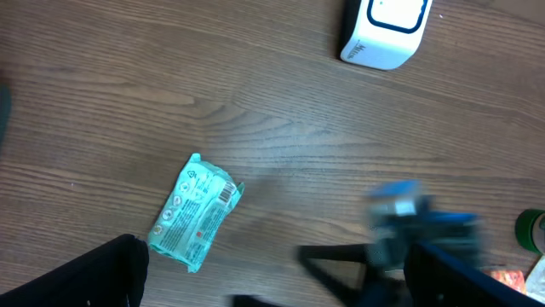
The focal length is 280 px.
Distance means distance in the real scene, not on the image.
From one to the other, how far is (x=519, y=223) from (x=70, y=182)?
0.633 meters

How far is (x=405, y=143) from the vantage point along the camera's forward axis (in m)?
0.402

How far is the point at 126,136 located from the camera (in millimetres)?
339

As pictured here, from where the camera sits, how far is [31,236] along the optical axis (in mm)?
317

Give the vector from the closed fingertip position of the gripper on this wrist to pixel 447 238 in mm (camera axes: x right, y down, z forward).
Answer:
(95, 11, 52)

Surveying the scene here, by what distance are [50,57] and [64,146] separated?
0.355ft

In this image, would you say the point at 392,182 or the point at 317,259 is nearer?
the point at 317,259

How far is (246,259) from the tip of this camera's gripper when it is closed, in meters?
0.283

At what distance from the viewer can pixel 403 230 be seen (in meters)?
0.135

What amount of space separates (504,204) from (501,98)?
0.166m

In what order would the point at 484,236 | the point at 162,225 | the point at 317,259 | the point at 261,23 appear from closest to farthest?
1. the point at 317,259
2. the point at 162,225
3. the point at 261,23
4. the point at 484,236

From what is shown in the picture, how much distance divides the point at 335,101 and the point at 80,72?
1.073 ft

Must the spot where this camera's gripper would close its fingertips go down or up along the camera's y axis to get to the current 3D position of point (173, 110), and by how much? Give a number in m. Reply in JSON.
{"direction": "up", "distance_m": 0.089}

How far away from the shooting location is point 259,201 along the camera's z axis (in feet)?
1.190

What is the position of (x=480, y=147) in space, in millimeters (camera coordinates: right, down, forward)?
(320, -10, 423)

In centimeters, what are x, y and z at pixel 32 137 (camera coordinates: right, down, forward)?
(-28.3, -2.0, 32.2)

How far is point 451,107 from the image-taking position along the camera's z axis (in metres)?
0.418

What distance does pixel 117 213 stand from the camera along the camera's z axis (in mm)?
333

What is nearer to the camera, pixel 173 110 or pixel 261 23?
pixel 173 110

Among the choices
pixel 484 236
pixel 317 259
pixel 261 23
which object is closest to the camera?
pixel 317 259

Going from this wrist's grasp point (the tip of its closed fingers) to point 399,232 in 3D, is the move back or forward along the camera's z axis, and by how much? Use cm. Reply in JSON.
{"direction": "forward", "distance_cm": 4.1}

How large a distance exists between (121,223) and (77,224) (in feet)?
0.163

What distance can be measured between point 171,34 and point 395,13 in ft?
0.917

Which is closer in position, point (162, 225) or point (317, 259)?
point (317, 259)

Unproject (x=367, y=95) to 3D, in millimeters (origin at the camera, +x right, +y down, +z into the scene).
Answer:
(134, -83, 395)

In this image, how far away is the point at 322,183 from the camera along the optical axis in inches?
14.88

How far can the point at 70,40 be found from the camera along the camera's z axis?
0.334m
